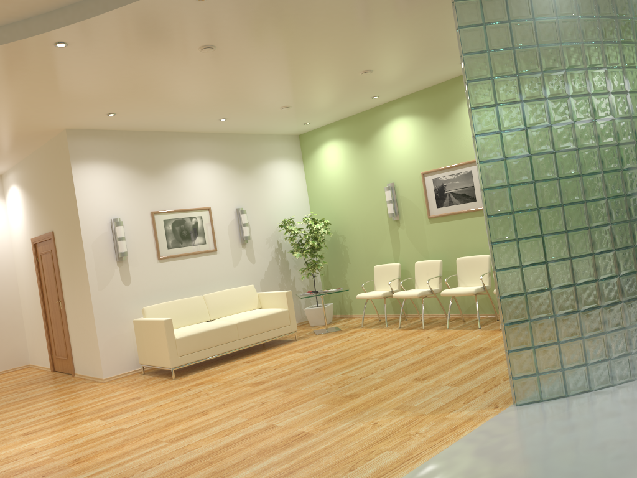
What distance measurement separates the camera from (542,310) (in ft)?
13.3

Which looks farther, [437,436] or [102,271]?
[102,271]

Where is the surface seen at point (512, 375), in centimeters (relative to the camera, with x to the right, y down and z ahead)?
(142, 100, 403)

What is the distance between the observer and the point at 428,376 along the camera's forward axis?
5.17 meters

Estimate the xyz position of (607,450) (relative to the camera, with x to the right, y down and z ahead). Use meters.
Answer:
(1.63, 1.19, 3.11)

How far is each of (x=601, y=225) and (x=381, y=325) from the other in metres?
4.56

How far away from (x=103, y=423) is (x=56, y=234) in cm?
360

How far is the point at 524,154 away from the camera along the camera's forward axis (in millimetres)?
4056

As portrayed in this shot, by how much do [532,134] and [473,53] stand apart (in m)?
0.73

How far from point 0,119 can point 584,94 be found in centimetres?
610

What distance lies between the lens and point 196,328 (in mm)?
7189

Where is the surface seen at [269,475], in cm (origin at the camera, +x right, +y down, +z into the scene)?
(-31, 149, 347)

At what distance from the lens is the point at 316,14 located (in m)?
4.77

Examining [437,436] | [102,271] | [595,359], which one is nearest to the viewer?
[437,436]

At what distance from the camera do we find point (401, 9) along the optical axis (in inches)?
195

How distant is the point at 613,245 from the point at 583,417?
1.36 metres

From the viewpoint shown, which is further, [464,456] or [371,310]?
[371,310]

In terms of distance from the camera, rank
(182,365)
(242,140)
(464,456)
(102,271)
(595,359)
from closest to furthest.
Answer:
(464,456) → (595,359) → (182,365) → (102,271) → (242,140)

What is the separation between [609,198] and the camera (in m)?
4.21

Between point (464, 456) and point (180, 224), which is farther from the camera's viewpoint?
point (180, 224)

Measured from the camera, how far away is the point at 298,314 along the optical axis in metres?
9.56

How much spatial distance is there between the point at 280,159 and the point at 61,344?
4.58 m

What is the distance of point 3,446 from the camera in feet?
16.4
